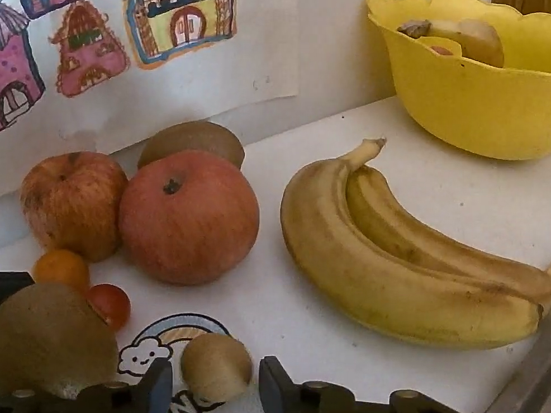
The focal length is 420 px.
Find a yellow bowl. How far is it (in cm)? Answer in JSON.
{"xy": [491, 107], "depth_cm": 22.2}
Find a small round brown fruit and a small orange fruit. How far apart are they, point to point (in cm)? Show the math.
Small round brown fruit: at (216, 365), depth ≈ 14.2 cm
Small orange fruit: at (62, 267), depth ≈ 20.5 cm
Offset in the image plane ≈ 8.6 cm
Depth offset = 20.5 − 14.2 = 6.3 cm
Straight-line distance = √(offset in the image plane² + depth offset²) = √(8.6² + 6.3²) = 10.7 cm
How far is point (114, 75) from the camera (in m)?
0.243
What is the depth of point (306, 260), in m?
0.188
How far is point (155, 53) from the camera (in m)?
0.248
